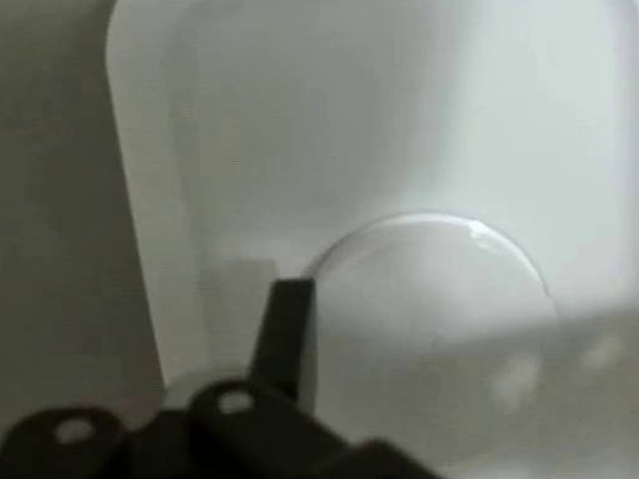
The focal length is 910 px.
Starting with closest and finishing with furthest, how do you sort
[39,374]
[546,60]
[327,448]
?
[327,448]
[546,60]
[39,374]

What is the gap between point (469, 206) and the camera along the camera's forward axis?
17.7 cm

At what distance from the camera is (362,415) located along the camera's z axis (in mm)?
186

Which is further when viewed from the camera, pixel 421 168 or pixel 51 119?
pixel 51 119

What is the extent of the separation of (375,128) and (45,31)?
0.244 feet

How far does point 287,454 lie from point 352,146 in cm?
8.6

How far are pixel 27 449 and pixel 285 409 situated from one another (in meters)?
0.030

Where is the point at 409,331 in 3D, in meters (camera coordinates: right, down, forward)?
(0.018, 0.018, 0.179)

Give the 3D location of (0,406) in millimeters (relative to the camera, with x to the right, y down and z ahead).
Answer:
(-77, 40, 230)

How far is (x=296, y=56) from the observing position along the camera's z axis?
0.574 ft

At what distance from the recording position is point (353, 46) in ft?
0.564

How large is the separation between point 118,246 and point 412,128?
3.08 inches

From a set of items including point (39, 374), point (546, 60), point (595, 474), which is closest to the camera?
point (546, 60)

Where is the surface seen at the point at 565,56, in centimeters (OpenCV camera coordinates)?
(4.5, -3.4, 16.2)

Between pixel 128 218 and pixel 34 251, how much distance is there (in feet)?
0.077

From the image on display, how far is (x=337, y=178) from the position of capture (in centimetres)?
18.2

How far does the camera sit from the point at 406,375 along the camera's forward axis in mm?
183

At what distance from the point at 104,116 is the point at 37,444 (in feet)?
0.354

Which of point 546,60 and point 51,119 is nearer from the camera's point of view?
point 546,60

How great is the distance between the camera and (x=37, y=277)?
21.7cm

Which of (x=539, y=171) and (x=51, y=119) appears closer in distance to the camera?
(x=539, y=171)

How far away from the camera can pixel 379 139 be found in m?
0.177

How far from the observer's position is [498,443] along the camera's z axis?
190mm
